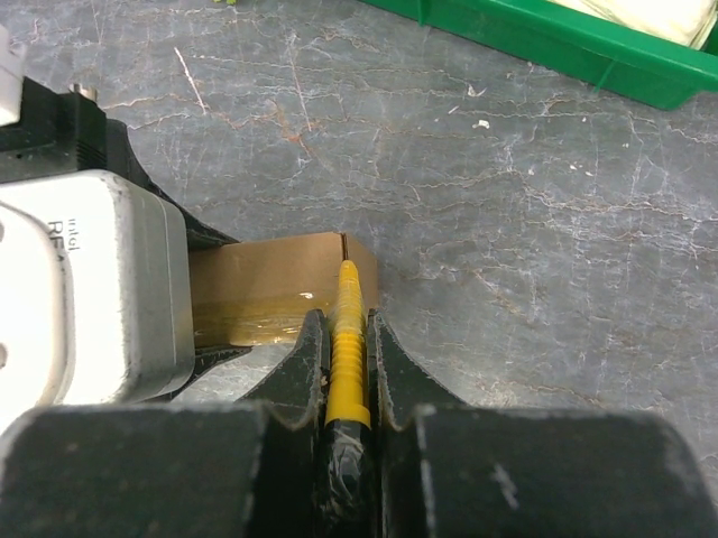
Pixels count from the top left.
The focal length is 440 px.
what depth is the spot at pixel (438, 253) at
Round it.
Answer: 11 in
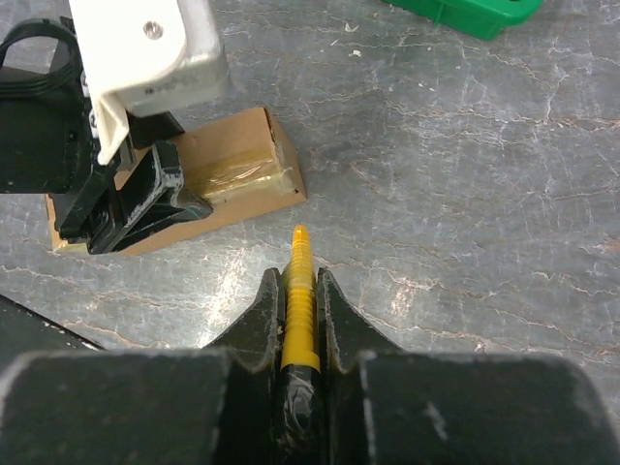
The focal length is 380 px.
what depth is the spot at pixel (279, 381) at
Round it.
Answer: 3 in
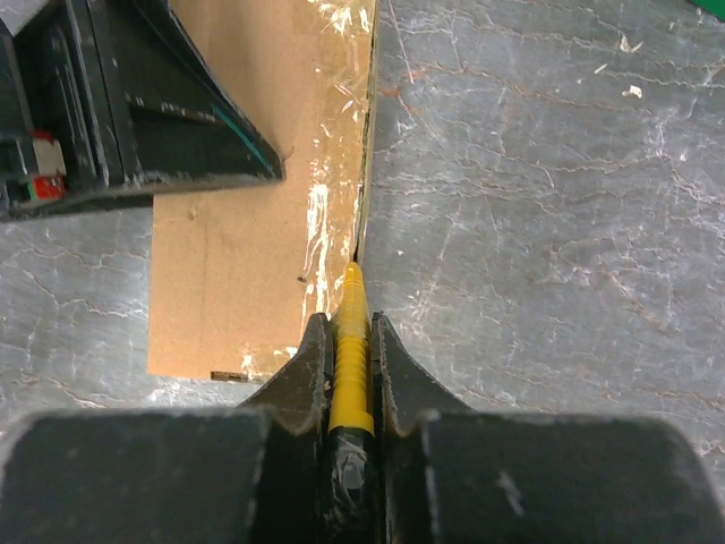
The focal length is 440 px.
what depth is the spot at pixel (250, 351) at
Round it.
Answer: 8 in
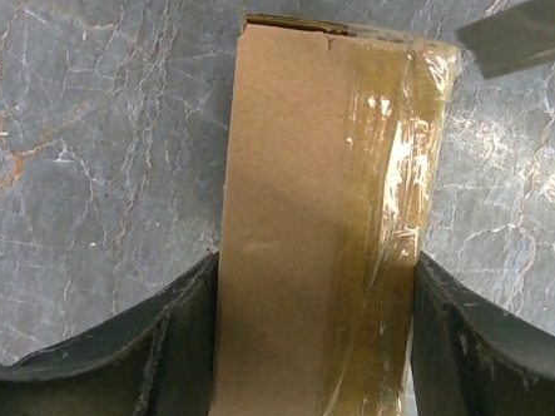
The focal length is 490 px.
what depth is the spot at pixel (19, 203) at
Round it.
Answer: 9 in
